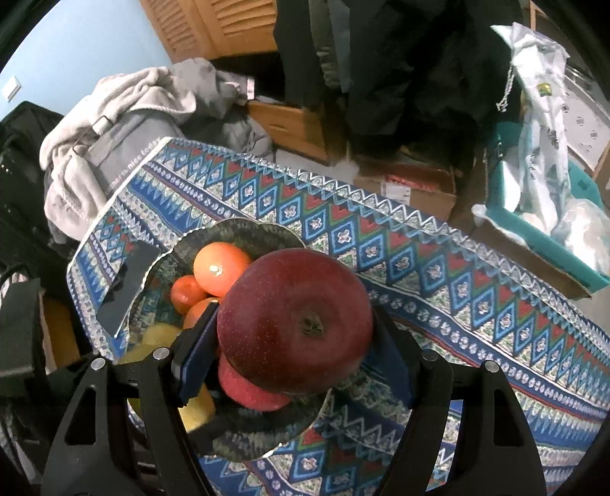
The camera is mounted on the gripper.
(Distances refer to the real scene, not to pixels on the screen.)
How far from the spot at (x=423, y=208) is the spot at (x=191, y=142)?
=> About 538mm
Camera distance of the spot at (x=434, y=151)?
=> About 568mm
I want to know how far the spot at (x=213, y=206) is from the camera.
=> About 322mm
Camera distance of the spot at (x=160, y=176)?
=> About 374mm
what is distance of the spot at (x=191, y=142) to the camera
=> About 400mm
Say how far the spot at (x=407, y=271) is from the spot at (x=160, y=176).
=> About 425mm
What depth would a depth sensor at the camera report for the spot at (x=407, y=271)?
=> About 207mm
